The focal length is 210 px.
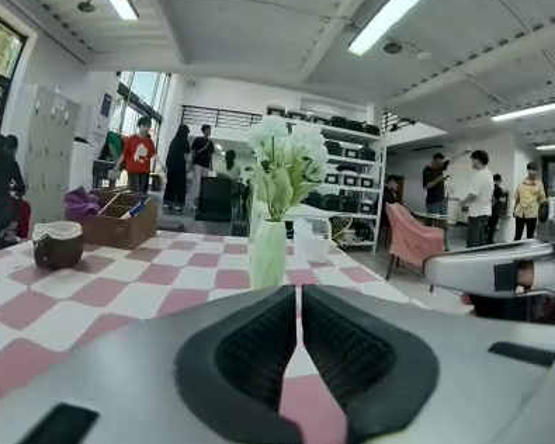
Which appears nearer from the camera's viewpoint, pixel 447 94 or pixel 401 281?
pixel 401 281

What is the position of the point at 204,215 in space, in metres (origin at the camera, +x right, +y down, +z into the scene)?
(-1.000, -0.070, 2.866)

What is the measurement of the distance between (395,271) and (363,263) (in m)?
0.44

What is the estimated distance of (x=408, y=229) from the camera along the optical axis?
2.02m

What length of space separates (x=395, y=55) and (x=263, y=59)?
199.9 centimetres

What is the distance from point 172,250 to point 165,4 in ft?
8.84

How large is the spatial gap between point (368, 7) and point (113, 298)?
275.7 cm

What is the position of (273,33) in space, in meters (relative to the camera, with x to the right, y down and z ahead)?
(-0.104, -2.380, 2.046)

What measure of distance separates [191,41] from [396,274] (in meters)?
4.21

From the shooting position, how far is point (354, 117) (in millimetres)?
4678

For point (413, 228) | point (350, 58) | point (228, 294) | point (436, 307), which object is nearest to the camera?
point (228, 294)

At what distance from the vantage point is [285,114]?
2.77m

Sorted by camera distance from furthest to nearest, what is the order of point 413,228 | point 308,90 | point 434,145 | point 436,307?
point 434,145, point 308,90, point 413,228, point 436,307

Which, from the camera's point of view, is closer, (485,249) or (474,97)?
(485,249)

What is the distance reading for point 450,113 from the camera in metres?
3.23

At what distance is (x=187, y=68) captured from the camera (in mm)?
2669

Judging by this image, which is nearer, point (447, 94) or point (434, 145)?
point (447, 94)

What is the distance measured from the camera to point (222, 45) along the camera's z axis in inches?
93.86

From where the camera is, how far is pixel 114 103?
3.58 m

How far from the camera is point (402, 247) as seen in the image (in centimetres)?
209.6

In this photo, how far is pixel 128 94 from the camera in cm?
398.9

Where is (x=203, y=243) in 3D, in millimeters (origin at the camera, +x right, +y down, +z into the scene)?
(-204, 63, 580)

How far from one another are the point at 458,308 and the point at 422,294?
1.261 feet
